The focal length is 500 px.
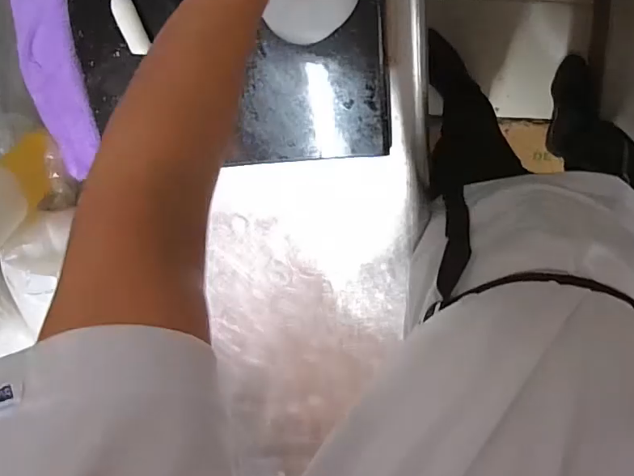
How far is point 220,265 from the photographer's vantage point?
61.3 centimetres

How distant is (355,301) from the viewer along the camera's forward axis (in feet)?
2.045

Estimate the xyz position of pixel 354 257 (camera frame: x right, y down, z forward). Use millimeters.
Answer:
(81, 42, 1068)

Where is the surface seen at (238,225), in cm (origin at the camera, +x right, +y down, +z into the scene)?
(-9.2, -1.4, 58.0)

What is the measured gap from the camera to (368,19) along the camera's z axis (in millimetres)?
398

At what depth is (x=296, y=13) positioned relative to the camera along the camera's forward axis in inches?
15.65

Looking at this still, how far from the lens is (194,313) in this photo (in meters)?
0.220

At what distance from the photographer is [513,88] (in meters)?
1.205

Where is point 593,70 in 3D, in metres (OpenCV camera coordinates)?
(0.690, -0.446, 1.087)

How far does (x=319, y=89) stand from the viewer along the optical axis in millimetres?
441

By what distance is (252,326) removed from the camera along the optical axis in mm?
665

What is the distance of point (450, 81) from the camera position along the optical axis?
1173 mm
